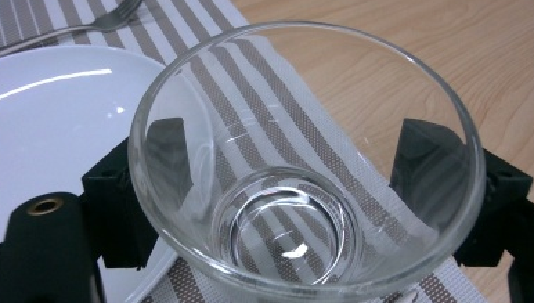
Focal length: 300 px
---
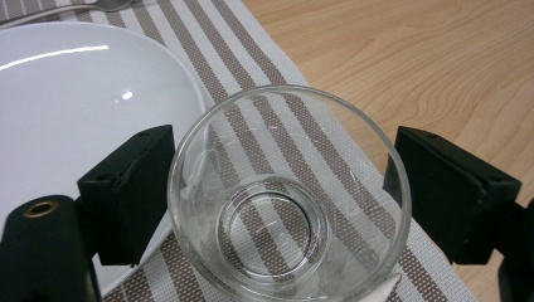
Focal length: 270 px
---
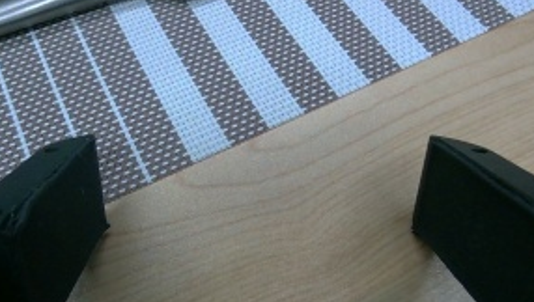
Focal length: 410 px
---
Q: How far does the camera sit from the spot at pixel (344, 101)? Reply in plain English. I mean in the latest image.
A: I'd say 11.9 centimeters.
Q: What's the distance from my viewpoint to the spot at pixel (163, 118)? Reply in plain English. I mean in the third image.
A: Approximately 11.1 centimeters.
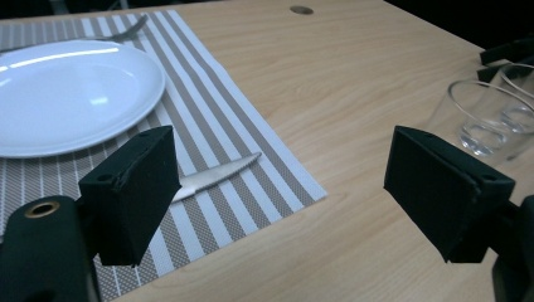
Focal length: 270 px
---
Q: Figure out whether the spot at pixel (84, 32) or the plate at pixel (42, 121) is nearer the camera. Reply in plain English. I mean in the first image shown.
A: The plate at pixel (42, 121) is the nearer one.
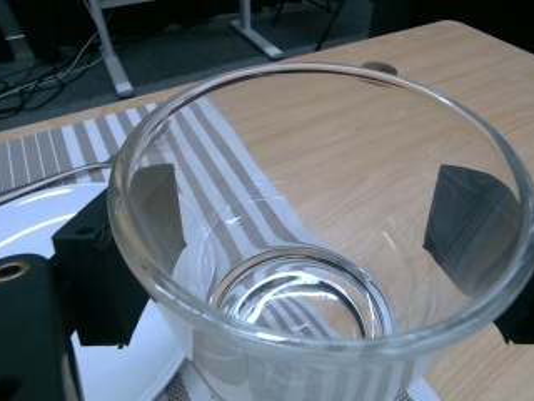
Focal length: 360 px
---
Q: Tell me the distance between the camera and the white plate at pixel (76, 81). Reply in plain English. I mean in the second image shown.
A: About 19.6 centimeters.
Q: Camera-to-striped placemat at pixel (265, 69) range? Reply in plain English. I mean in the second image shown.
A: Roughly 21.9 centimeters.
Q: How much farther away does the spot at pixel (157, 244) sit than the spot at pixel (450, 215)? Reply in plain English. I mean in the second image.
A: by 5.9 centimeters
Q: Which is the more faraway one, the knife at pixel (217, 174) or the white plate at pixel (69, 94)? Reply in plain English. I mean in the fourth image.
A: The white plate, it's more distant.
